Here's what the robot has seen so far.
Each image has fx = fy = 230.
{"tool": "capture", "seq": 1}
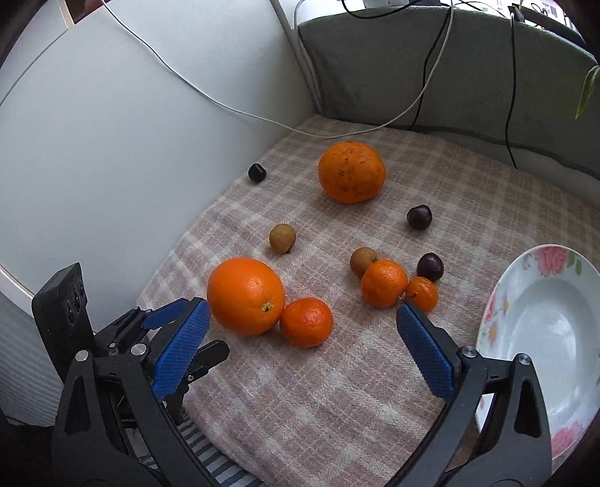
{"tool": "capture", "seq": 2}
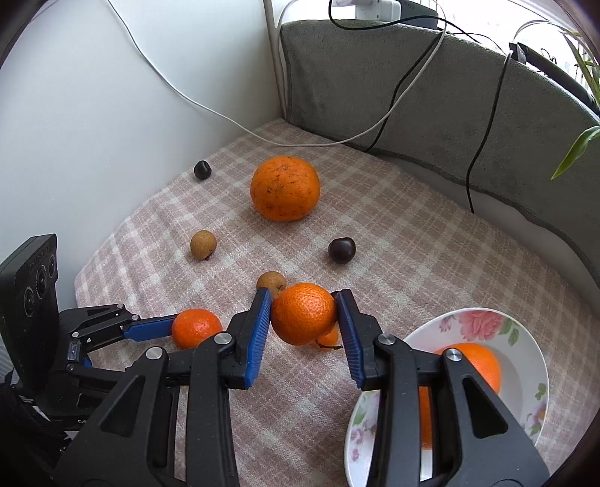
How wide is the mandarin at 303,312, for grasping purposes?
3.5 cm
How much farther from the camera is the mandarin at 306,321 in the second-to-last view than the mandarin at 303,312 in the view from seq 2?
4.7 cm
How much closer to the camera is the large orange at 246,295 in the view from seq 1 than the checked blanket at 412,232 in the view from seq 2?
6.6 cm
